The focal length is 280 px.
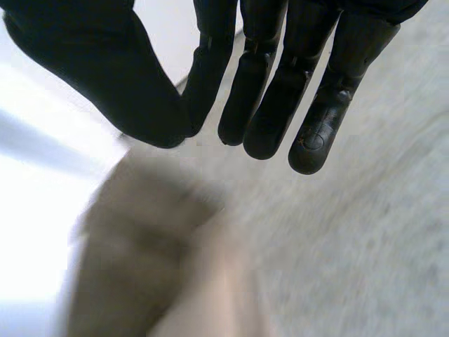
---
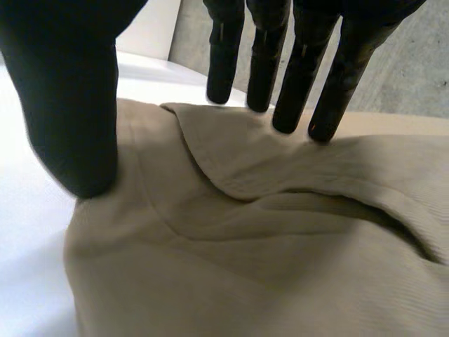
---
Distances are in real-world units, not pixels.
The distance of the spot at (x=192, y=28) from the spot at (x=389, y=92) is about 0.54m.
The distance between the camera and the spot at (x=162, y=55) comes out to 0.82m.
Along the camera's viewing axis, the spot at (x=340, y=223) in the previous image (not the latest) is 0.58m out.
